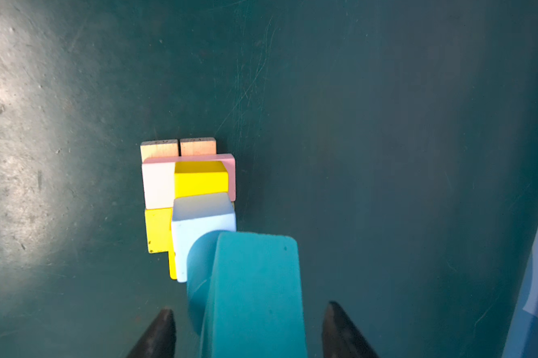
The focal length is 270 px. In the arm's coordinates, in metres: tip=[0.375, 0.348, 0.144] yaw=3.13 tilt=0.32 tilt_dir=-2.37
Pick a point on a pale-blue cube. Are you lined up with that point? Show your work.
Pale-blue cube: at (202, 216)
Where the gripper would land: (239, 320)
Offset right in the image ≈ -0.009 m
Offset up in the image ≈ 0.023 m
Image right, in the arm's axes = (cos(yaw), sin(yaw)) = (cos(3.13), sin(3.13)) = (-1.000, 0.012)
Image up, in the arm's axes = (-sin(yaw), cos(yaw)) = (-0.012, -1.000)
Move = offset right × image right + offset up × image up = -0.009 × (-1.000, 0.012) + 0.023 × (-0.012, -1.000) = (0.009, -0.023) m
Goal = tip + move = (0.375, 0.348) + (0.009, -0.023) = (0.384, 0.325) m
Length of the move = √(0.009² + (-0.023)²) = 0.025 m
Lined up (within 0.02 m)? 0.025 ≥ 0.02, so no
